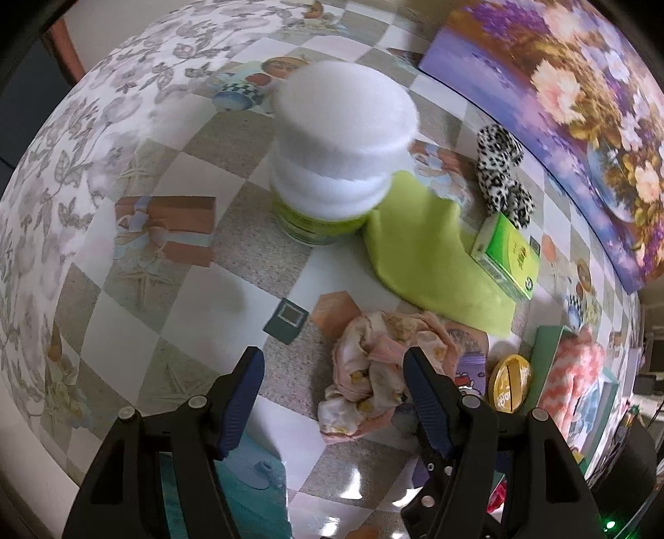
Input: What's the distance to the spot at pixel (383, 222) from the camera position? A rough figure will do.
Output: 18 cm
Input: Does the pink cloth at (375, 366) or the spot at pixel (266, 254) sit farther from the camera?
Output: The spot at pixel (266, 254)
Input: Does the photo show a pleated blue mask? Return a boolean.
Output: False
